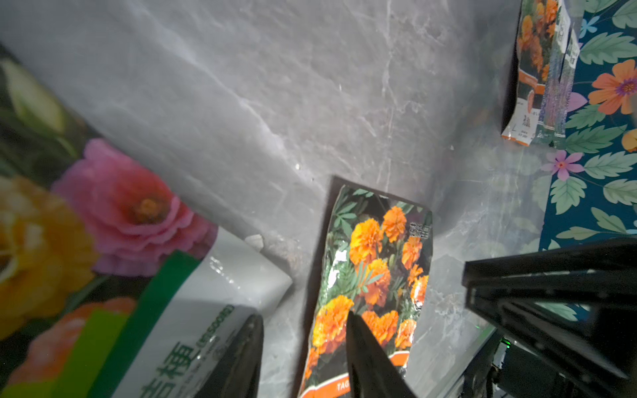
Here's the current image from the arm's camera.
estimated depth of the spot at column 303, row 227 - 4 inches.
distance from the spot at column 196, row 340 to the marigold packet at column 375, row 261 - 4 inches.
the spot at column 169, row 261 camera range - 3 inches.
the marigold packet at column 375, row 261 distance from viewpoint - 5 inches.
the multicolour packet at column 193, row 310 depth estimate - 3 inches.
